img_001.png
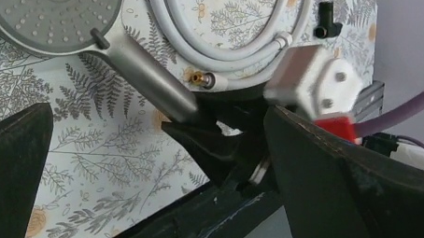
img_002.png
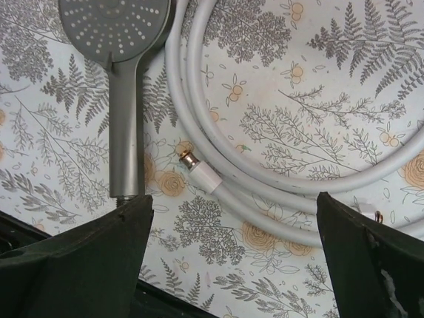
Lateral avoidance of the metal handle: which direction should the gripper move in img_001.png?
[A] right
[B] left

[A] right

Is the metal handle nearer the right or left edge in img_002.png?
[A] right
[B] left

[B] left

